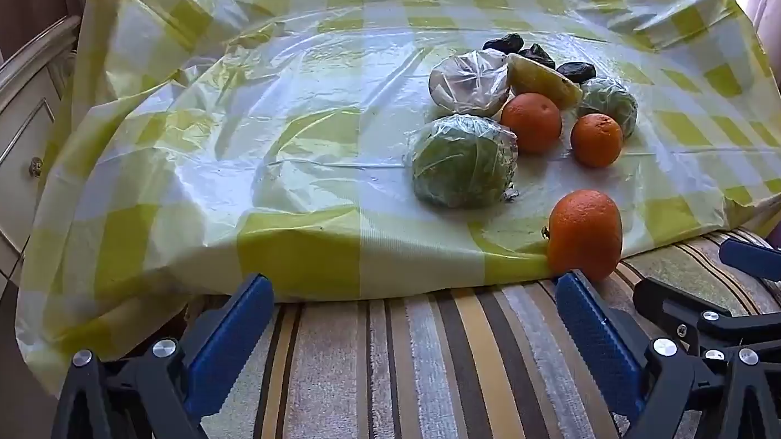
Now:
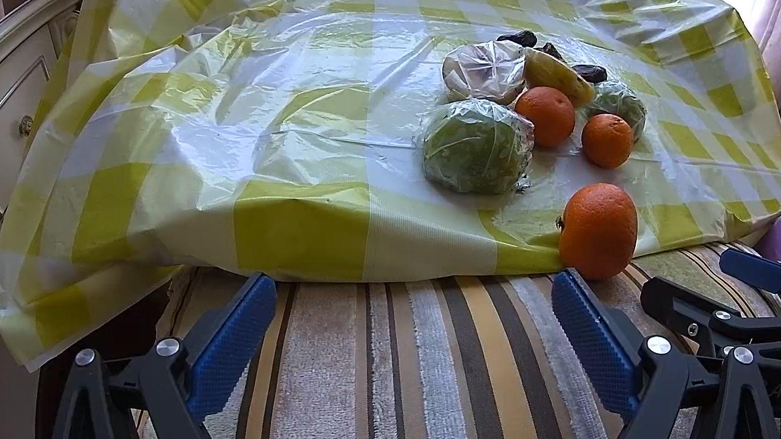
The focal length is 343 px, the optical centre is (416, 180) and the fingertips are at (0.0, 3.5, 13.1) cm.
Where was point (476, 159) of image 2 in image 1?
[460, 175]
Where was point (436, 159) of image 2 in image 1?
[424, 178]
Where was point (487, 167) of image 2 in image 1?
[472, 183]
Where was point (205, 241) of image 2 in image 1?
[214, 273]
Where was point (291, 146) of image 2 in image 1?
[287, 176]
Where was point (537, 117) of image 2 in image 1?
[522, 125]
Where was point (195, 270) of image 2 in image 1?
[209, 297]
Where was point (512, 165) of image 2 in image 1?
[497, 178]
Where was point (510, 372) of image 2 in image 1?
[500, 379]
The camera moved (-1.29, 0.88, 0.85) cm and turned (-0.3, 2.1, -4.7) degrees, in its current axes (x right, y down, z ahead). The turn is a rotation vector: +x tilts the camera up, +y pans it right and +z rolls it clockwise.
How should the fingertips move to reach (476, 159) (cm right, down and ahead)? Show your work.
Match in image 1: (460, 175)
Lens distortion: small
With the camera's turn undone = (460, 175) rotated by (0.3, -2.1, 4.7) degrees = (448, 176)
Parallax in x = 448 - 476 = -28 px
Pixels from centre = 448 - 416 = 32 px
Depth = (focal length × move right - pixels from centre × move ahead) / parallax = (343 × (-1.29) - 32 × 0.85) / (-28) = (-442.47 - 27.2) / (-28) = -469.67 / (-28) = 16.8 cm
Right of the camera = (x - centre x) × depth / focal length = (476 - 416) × 16.8 / 343 = 2.9 cm
Down from the camera = (y - centre y) × depth / focal length = (159 - 180) × 16.8 / 343 = -1.0 cm
Offset = (right, down, depth) - fingertips = (2.9, -1.0, 16.8) - (0.0, 3.5, 13.1) = (2.9, -4.5, 3.7) cm
Between the fingers? no
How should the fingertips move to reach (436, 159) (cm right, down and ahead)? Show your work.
Match in image 1: (424, 178)
Lens distortion: small
With the camera's turn undone = (424, 178) rotated by (0.3, -2.1, 4.7) degrees = (412, 176)
Parallax in x = 412 - 436 = -24 px
Pixels from centre = 412 - 416 = -4 px
Depth = (focal length × move right - pixels from centre × move ahead) / parallax = (343 × (-1.29) - (-4) × 0.85) / (-24) = (-442.47 - (-3.4)) / (-24) = -439.07 / (-24) = 18.3 cm
Right of the camera = (x - centre x) × depth / focal length = (436 - 416) × 18.3 / 343 = 1.1 cm
Down from the camera = (y - centre y) × depth / focal length = (159 - 180) × 18.3 / 343 = -1.1 cm
Offset = (right, down, depth) - fingertips = (1.1, -1.1, 18.3) - (0.0, 3.5, 13.1) = (1.1, -4.6, 5.2) cm
Between the fingers? no
